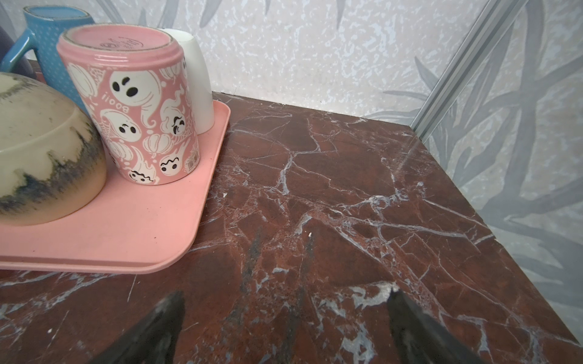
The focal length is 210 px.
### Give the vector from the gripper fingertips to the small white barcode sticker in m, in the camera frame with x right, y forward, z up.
[-0.104, 0.141, 0.071]

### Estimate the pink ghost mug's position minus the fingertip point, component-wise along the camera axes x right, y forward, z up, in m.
[-0.116, 0.072, 0.106]

